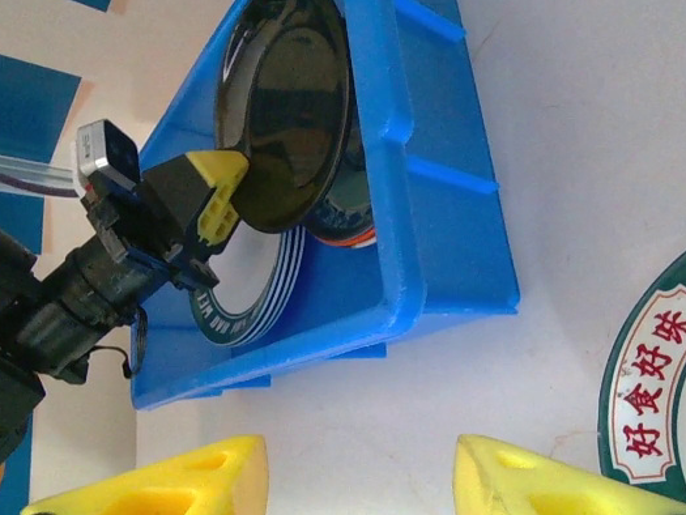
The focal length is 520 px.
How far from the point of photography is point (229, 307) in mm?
452

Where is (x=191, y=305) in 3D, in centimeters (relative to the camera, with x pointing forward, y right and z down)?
(49.0, -14.4, 4.6)

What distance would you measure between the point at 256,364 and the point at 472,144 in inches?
6.34

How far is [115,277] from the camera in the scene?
33.3 cm

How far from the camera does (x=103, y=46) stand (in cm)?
60.0

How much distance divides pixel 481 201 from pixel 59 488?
30.28 inches

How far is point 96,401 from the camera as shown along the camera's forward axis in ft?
2.61

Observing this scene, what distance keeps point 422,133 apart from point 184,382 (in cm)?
23.1

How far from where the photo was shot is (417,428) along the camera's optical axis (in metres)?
0.30

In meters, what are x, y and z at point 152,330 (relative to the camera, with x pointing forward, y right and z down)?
(0.471, -0.175, 0.067)

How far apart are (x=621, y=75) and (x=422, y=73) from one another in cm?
8.9

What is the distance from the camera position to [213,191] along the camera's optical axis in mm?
341

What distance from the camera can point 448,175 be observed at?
23.7cm

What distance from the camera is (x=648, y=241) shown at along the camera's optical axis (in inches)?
8.27

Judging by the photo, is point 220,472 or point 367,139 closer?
point 220,472

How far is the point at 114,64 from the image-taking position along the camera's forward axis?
0.63 metres

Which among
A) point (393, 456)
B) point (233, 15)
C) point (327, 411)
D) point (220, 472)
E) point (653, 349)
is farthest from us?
point (327, 411)

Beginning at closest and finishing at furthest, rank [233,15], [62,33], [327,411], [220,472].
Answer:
[220,472] < [233,15] < [327,411] < [62,33]

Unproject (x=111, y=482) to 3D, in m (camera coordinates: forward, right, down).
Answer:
(0.072, -0.033, 0.032)

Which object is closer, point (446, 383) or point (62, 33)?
point (446, 383)

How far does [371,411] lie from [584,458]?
0.15 m

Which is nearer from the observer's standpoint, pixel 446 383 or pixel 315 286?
pixel 446 383

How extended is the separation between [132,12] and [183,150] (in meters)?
0.19
